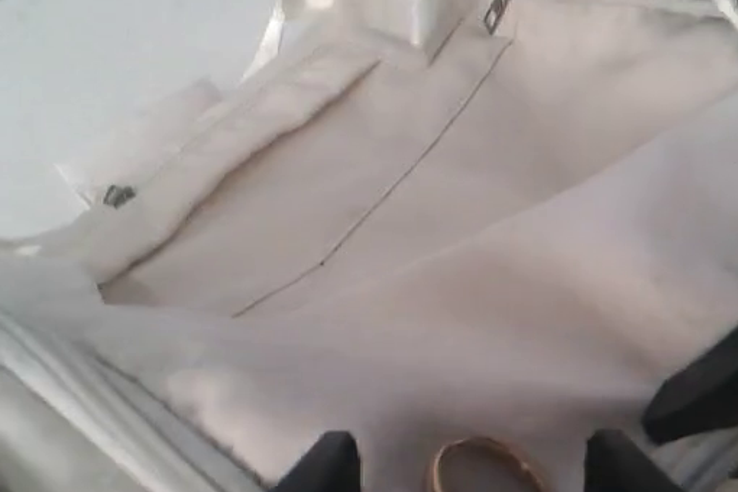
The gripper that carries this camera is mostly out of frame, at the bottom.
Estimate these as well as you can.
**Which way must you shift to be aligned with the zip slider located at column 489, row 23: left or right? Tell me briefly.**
Right, no doubt.

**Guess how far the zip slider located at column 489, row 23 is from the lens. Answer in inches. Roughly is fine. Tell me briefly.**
Close to 16 in.

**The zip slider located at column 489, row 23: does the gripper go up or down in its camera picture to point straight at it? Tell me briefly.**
Needs to go up.

